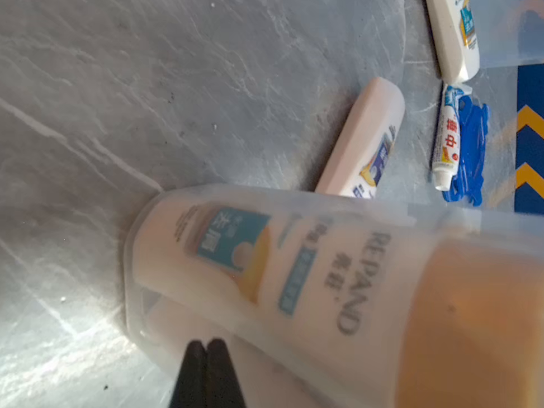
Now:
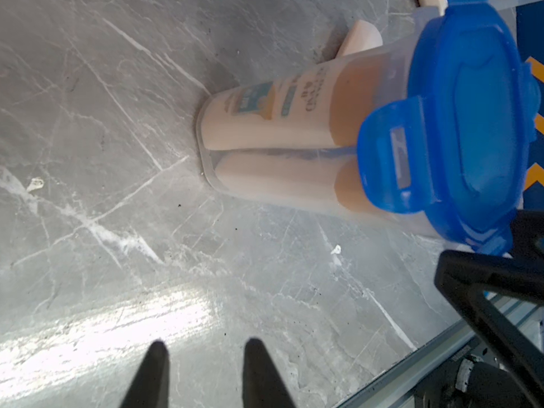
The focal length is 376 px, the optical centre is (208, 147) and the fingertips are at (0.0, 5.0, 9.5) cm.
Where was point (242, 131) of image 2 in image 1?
[201, 294]
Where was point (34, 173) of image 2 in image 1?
out of view
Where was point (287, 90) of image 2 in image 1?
[296, 254]
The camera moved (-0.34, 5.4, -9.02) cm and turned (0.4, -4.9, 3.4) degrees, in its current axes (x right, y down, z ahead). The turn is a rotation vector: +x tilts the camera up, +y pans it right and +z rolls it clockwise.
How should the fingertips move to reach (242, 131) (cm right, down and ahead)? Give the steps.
Match in image 1: (201, 294)
Lens distortion: small
With the camera's turn undone = (201, 294) rotated by (-0.4, 4.9, -3.4) degrees = (242, 297)
Shift in y = 297 − 131 = 166 px
Pixels from centre = 297 − 147 = 150 px
Depth = (focal length × move down − pixels from centre × move ahead) ÷ shift = (376 × 5.4 − 150 × (-9.02)) ÷ 166 = (2030.4 − (-1353)) ÷ 166 = 3383.4 ÷ 166 = 20.4 cm
Right of the camera = (x − centre x) × depth ÷ focal length = (242 − 208) × 20.4 ÷ 376 = 1.8 cm
Down from the camera = (y − centre y) × depth ÷ focal length = (131 − 147) × 20.4 ÷ 376 = -0.9 cm
Offset = (right, down, depth) − fingertips = (1.8, -0.9, 20.4) − (0.0, 5.0, 9.5) = (1.8, -5.9, 10.9) cm
Between the fingers? no
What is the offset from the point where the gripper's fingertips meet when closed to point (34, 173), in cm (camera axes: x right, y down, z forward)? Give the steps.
Match in image 1: out of view, so can't triangulate
Depth ≈ 18.7 cm
Right of the camera = (x − centre x) × depth ÷ focal length = (34 − 208) × 18.7 ÷ 376 = -8.7 cm
Down from the camera = (y − centre y) × depth ÷ focal length = (173 − 147) × 18.7 ÷ 376 = 1.3 cm
Offset = (right, down, depth) − fingertips = (-8.7, 1.3, 18.7) − (0.0, 5.0, 9.5) = (-8.7, -3.7, 9.2) cm
Between the fingers? no
